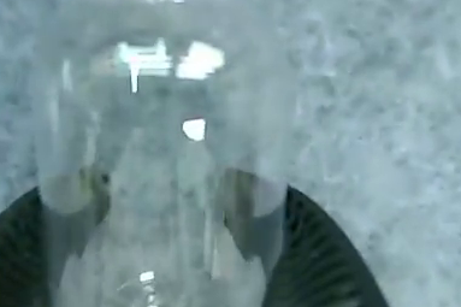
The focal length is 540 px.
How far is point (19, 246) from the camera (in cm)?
9.4
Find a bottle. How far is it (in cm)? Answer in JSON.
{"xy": [165, 93], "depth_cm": 10.6}
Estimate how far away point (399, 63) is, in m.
0.113
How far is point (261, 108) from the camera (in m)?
0.109
